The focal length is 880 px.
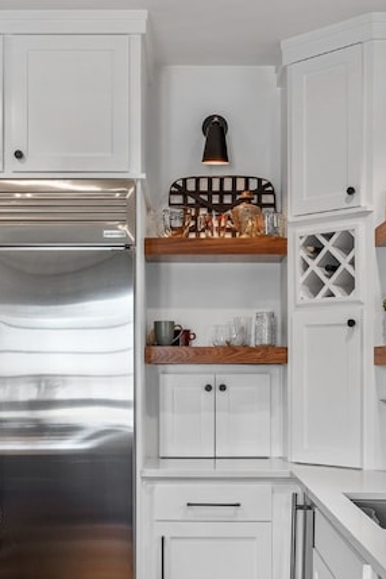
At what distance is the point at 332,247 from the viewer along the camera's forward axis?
12.5 feet

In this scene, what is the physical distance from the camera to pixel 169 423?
4140 mm

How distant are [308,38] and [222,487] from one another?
1947 millimetres

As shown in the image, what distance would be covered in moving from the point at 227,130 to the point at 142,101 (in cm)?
71

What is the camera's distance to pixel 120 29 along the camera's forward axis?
372 cm

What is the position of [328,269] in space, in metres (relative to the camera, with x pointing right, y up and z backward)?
(0.58, 0.08, -3.85)

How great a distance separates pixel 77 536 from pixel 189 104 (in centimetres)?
215

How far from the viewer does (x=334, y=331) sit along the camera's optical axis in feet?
12.4

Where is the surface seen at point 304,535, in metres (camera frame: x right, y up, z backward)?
(0.43, -0.95, -3.34)

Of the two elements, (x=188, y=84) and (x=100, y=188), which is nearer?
(x=100, y=188)

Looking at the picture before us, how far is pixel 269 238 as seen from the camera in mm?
3964

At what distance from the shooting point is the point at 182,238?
12.9 feet

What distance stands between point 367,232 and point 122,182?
1030 mm

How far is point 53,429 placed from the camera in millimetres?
3484

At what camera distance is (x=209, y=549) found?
3.54m

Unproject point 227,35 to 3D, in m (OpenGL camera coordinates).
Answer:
(0.15, 1.09, -3.99)

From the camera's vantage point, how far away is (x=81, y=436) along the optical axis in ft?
11.4

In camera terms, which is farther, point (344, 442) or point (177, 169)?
point (177, 169)

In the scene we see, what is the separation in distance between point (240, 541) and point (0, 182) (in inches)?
69.4

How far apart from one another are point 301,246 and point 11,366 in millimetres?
1367

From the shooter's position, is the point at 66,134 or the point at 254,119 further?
the point at 254,119
